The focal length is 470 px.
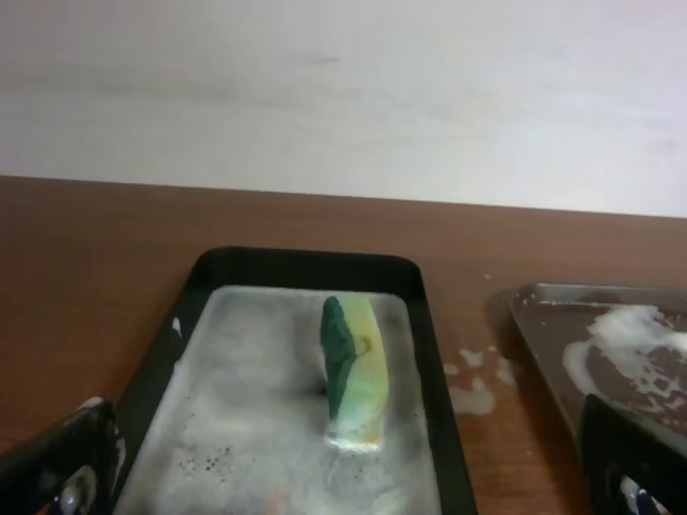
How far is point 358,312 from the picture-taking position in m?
0.326

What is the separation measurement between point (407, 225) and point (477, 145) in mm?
143

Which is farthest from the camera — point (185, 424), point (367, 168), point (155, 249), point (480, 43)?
point (367, 168)

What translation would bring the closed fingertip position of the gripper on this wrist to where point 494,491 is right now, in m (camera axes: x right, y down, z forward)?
(0.087, 0.102, 0.171)

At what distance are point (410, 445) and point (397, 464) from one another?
0.016 m

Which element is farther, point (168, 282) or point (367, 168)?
point (367, 168)

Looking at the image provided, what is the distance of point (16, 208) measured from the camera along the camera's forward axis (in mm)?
547

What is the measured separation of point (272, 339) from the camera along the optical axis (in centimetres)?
36.4

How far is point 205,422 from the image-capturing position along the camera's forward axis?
0.292m

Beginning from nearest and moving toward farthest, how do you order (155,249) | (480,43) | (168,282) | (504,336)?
(504,336) < (168,282) < (155,249) < (480,43)

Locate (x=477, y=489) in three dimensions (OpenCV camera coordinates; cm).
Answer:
(7.8, 13.5, 26.7)

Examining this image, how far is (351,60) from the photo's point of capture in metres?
0.543

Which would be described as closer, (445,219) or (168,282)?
(168,282)

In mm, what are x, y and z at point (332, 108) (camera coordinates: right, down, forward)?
(-13, -184, 571)

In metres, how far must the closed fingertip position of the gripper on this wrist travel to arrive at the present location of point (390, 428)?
0.216

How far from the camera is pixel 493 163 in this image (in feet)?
1.970

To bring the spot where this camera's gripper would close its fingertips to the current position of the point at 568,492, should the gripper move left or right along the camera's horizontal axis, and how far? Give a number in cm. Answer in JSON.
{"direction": "right", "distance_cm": 13.2}

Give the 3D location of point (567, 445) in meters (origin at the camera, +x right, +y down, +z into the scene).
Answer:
(0.146, 0.122, 0.297)

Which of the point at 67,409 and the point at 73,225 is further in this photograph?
the point at 73,225

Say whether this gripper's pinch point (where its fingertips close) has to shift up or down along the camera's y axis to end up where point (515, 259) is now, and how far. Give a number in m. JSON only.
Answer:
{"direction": "up", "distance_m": 0.032}

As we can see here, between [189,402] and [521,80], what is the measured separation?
19.76 inches

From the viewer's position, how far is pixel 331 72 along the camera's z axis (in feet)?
1.804

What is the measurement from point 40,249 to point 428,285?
0.391 meters

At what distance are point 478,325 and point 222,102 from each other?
1.317 ft

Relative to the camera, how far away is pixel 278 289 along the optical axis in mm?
420

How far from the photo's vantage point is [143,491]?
9.87 inches

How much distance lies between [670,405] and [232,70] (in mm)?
542
